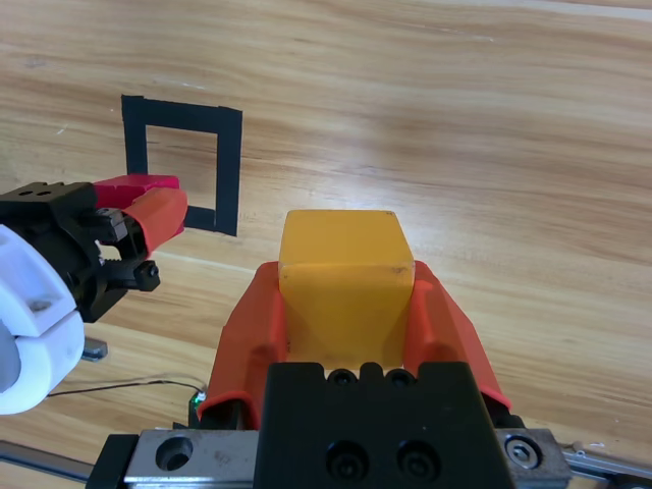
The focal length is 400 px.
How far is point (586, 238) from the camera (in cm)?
28.7
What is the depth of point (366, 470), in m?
0.06
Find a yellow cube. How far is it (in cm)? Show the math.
Pixel: (344, 262)
Opposite edges: (280, 289), (411, 289)
Apparent size = 411 - 280 = 131 px
Real size ≈ 4.0 cm
Depth = focal length * real size / apparent size = 400 * 4.0 / 131 = 12.2 cm
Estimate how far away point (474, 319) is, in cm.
32.6
